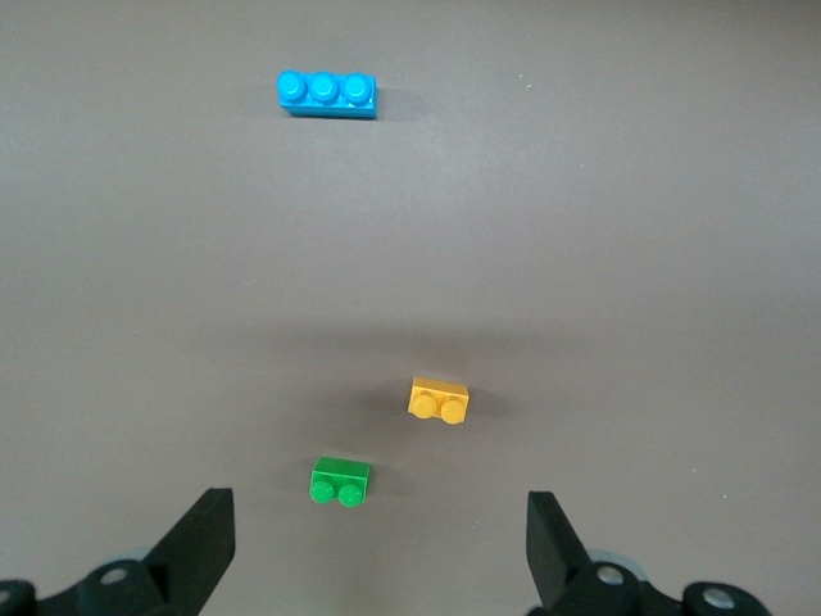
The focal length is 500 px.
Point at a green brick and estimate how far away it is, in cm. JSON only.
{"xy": [340, 480], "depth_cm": 55.5}
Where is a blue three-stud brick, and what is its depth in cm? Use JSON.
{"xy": [323, 95], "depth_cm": 47.9}
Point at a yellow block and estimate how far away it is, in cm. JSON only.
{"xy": [434, 398], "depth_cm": 53.8}
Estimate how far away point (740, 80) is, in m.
0.520
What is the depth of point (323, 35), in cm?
51.5
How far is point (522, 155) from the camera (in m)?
0.534
